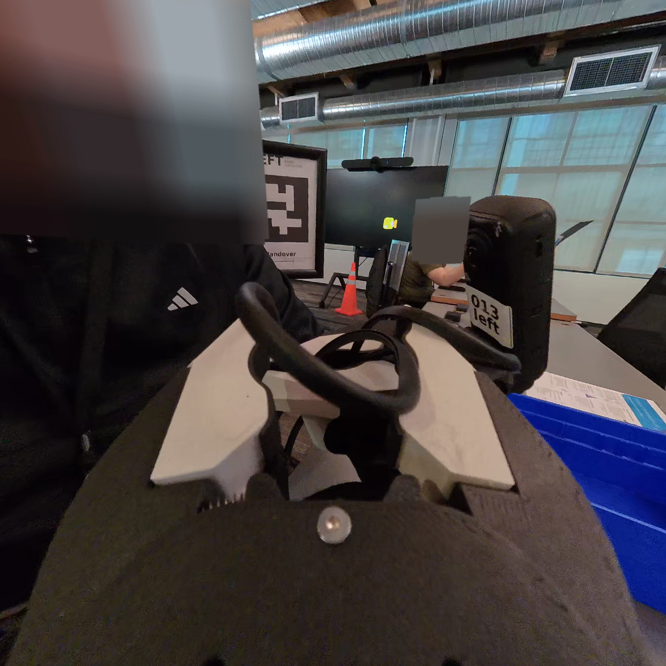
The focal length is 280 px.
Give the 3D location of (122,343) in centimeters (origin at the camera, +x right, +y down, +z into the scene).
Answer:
(-20.7, 1.1, 27.5)

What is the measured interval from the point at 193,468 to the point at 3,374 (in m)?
0.261

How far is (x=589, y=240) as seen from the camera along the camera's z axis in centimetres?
392.8

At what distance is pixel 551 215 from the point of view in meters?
0.124

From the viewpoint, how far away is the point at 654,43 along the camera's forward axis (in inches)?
118.77

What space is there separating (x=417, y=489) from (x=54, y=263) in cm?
31.4

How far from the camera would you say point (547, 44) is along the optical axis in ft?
10.114

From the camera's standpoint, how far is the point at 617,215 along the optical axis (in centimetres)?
374.0

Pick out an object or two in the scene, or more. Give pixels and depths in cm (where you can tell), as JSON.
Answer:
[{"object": "jacket", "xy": [108, 324], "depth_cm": 26.2}, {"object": "grey counter", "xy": [583, 353], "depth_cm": 103.5}, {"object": "blue bin", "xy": [594, 468], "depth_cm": 43.5}, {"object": "cable", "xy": [324, 378]}]

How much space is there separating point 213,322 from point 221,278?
56 mm

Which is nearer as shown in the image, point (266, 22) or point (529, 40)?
point (529, 40)

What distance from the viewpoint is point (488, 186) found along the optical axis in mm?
4270

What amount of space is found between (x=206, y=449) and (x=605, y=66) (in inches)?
190.61

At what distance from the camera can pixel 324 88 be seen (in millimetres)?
4327

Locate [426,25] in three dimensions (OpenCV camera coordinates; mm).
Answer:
(805, -2641, 2397)

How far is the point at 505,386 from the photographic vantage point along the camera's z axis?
0.491 ft

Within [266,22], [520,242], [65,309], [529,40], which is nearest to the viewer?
[520,242]

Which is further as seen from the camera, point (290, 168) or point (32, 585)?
point (290, 168)
